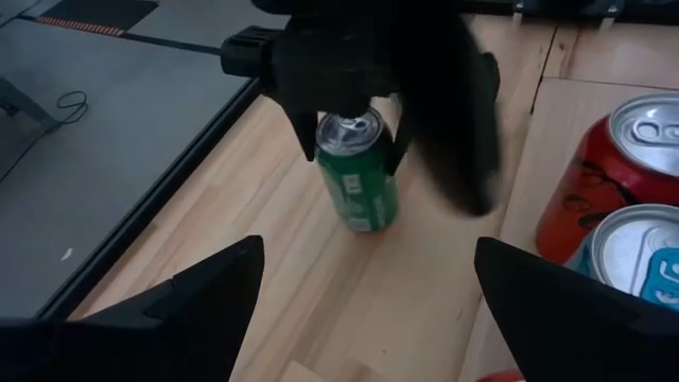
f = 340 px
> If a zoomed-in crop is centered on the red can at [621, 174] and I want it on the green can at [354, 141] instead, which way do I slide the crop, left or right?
left
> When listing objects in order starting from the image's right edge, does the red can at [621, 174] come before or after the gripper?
before
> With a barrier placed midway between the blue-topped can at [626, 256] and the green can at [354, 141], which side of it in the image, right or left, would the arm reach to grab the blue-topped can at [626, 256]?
right
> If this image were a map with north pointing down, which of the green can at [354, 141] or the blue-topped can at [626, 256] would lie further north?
the blue-topped can
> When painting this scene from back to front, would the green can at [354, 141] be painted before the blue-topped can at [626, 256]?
yes
